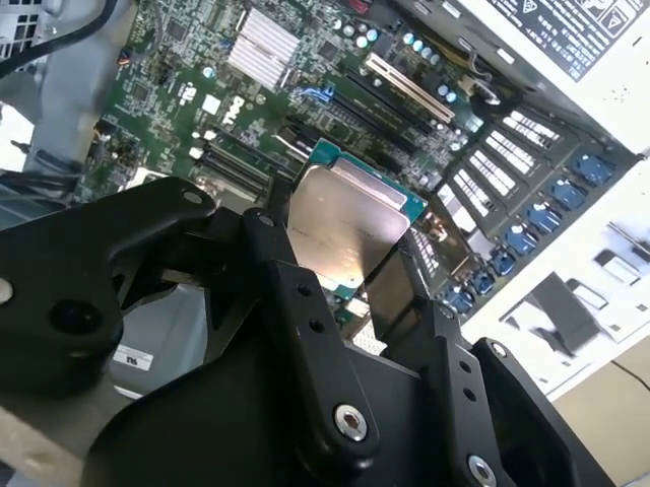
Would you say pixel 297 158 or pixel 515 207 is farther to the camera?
pixel 297 158

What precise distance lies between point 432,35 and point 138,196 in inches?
11.36

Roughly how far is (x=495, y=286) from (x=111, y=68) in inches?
13.79

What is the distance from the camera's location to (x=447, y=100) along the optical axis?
1.093 feet

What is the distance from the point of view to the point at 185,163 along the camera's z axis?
1.194 feet

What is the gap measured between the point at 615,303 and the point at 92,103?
1.997ft

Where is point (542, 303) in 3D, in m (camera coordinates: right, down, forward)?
(0.213, 0.060, 0.389)

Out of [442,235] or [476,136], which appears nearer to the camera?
[442,235]

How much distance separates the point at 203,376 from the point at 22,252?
0.121 ft

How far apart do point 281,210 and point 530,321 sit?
18.48 inches

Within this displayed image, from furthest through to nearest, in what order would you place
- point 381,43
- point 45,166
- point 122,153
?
point 45,166, point 122,153, point 381,43

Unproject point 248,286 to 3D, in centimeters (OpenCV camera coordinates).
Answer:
(-1.7, 1.0, 9.2)

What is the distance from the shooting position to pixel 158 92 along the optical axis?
333 mm

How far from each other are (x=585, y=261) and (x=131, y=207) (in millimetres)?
495

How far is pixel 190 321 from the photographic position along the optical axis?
40.4 cm

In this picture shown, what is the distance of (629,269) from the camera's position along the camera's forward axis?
44.6 cm

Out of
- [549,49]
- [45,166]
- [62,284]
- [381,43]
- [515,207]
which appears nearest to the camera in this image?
[62,284]

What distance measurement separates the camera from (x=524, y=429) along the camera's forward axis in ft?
0.310

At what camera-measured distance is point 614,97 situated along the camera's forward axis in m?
0.198

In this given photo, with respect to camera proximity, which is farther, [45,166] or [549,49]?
[45,166]

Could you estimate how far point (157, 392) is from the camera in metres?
0.063

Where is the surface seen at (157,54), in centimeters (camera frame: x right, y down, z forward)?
(-13.2, -15.0, 31.7)

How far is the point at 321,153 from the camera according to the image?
0.430 ft
